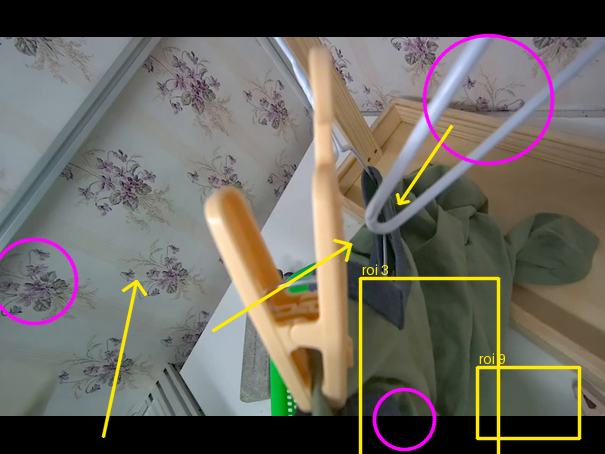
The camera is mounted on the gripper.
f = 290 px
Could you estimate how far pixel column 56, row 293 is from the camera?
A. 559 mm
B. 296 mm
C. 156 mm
A.
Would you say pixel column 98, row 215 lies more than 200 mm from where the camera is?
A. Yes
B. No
A.
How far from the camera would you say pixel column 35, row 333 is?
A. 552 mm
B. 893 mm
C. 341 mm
A.
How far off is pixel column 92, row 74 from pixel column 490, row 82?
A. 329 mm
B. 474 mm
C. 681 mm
C.
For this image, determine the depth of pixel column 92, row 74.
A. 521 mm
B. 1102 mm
A.
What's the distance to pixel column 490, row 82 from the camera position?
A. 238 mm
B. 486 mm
B.
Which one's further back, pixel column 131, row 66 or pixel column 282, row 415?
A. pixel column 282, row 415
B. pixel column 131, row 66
B.
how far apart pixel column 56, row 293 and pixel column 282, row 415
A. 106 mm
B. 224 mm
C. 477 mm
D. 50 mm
C.
